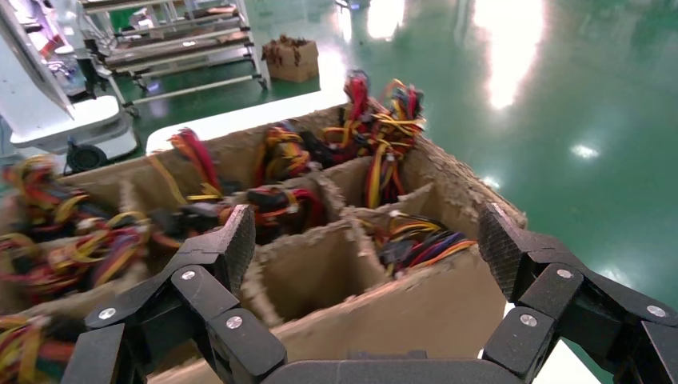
(1) Can you tell how far the brown cardboard divider box seen at [384, 312] is from the camera in cm? Leave out the unit.
Solution: 22.9
(2) Could you estimate how far the surface at [534, 259] is from the camera in cm? Leave out the unit.
Solution: 10.5
(3) Now determine: the surface at [186, 142] or the surface at [620, 141], which is farther from the camera?
Solution: surface at [620, 141]
(4) The surface at [241, 43]: how much farther than the surface at [616, 314] in cm? Leave out the unit.
Solution: 257.9
(5) what is distance between the brown cardboard divider box seen at [384, 312] and the surface at [616, 314]
Measure in cm. Leave out the unit.
Solution: 15.5
(6) So how far is the surface at [241, 43] from the surface at [644, 178] in cm? Leave out the unit.
Solution: 268.5
(7) Tell me: the surface at [644, 178] or the surface at [197, 50], which is nearer the camera?
Solution: surface at [644, 178]
